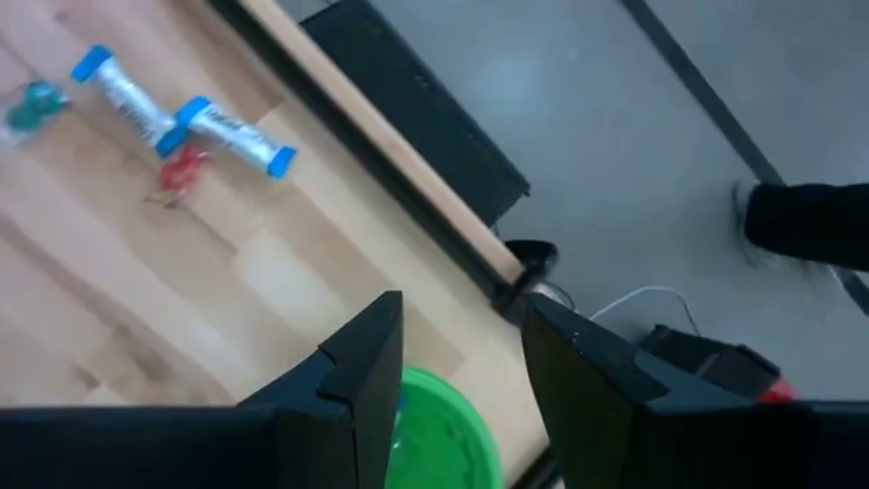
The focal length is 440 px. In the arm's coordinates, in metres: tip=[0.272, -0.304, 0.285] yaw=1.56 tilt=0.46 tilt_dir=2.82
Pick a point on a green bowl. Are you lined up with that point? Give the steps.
Green bowl: at (444, 448)
Going straight down, the gripper lands at: (395, 288)
Error right in the image ≈ 0.034 m
Error up in the image ≈ -0.122 m
Image right, in the arm's axes = (cos(yaw), sin(yaw)) = (cos(1.56), sin(1.56)) = (0.011, 1.000)
Image up, in the arm's axes = (-sin(yaw), cos(yaw)) = (-1.000, 0.011)
Move = error right · image right + error up · image up = 0.034 · (0.011, 1.000) + (-0.122) · (-1.000, 0.011) = (0.122, 0.033) m
Goal = tip + move = (0.272, -0.304) + (0.122, 0.033) = (0.394, -0.271) m
Length of the move = √(0.122² + 0.033²) = 0.126 m
Lined up (within 0.02 m)? 0.126 ≥ 0.02, so no
